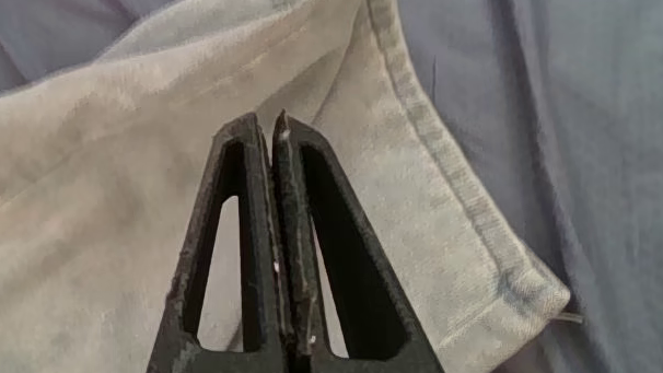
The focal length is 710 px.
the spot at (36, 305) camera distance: 0.386 m
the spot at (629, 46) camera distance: 0.445 m
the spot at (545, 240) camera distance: 0.408 m
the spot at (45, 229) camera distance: 0.399 m
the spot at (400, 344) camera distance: 0.096 m
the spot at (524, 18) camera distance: 0.454 m
